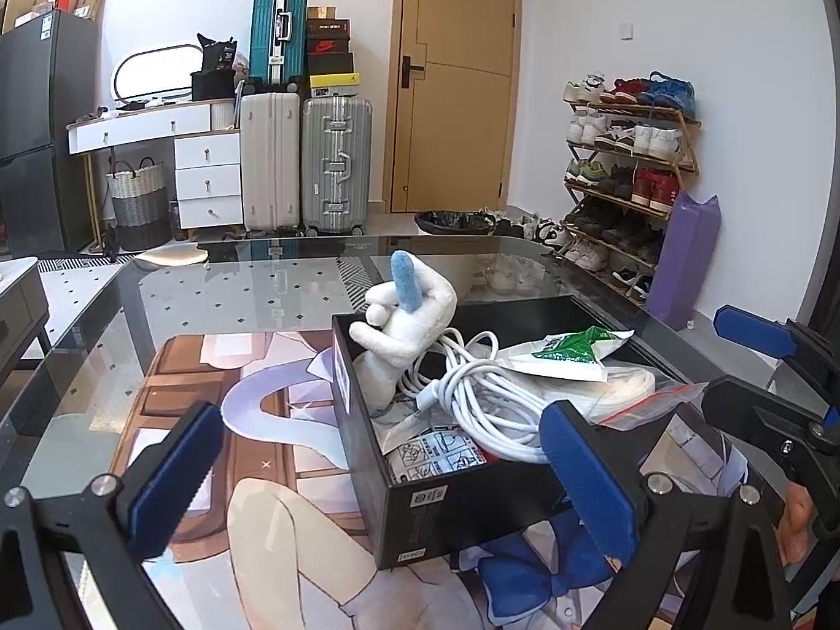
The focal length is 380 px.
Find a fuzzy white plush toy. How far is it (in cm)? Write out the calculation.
Location: (410, 322)
Endpoints: (364, 315), (422, 355)
Size in the image = sqrt((422 - 364)^2 + (355 - 315)^2) = 70 px
Physical size: about 3.6 cm
Distance from the camera = focal length * physical size / size in the image = 380 * 3.6 / 70 = 19.5 cm
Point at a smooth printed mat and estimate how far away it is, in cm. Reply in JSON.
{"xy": [275, 530], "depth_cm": 15.7}
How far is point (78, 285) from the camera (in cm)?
133.1
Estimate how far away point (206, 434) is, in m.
0.09
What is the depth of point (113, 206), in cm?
164.6
